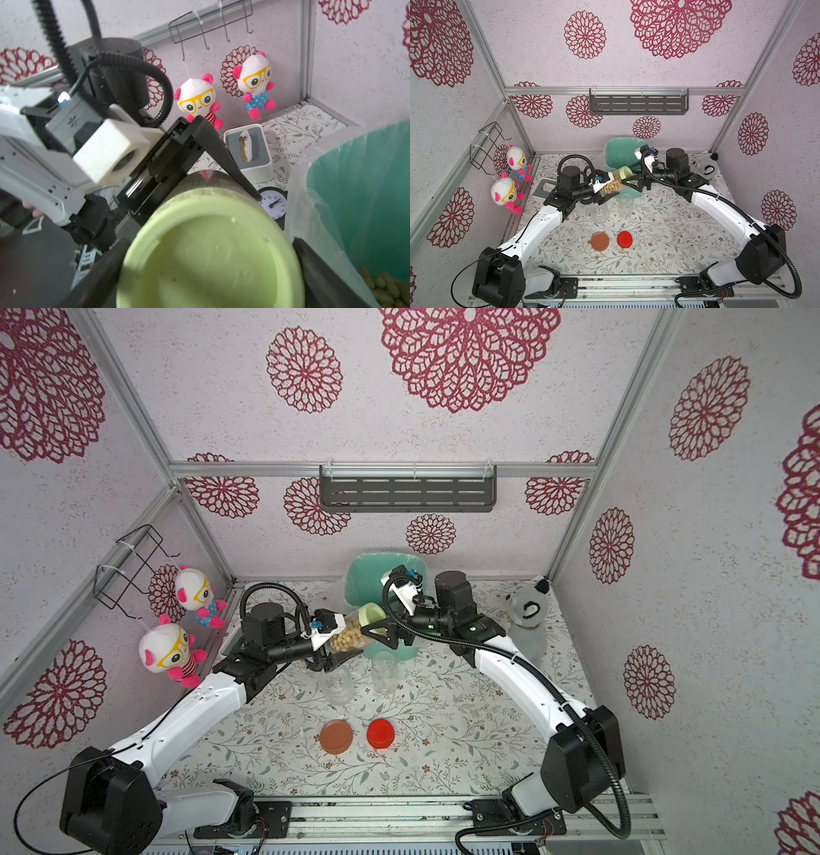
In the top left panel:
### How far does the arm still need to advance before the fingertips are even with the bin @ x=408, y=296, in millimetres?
Around 76 millimetres to go.

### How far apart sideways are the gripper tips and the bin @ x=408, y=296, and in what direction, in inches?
Approximately 10.2 inches right.

